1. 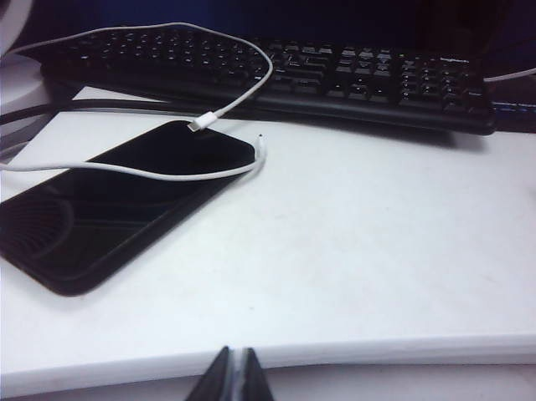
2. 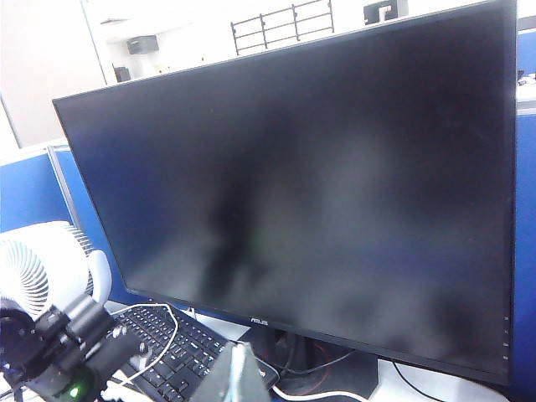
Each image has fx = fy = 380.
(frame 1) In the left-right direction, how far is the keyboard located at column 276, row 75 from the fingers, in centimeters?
0.8 cm right
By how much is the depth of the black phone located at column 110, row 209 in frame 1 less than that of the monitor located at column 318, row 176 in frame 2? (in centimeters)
13.6 cm
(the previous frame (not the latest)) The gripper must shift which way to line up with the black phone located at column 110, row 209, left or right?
Left
